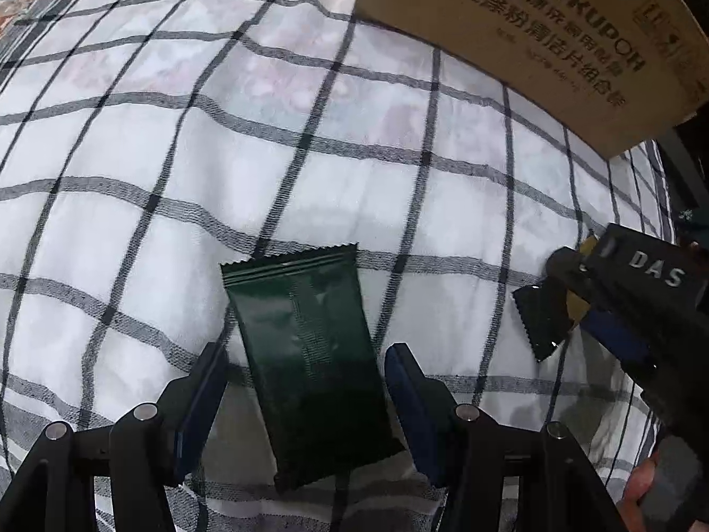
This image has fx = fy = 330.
**Not the length, the width: how wide is the dark green snack packet? Roughly is fine.**
47 millimetres

**How far does the dark green snack packet lie from the point of view of this shot? Roughly is fine.**
115 millimetres

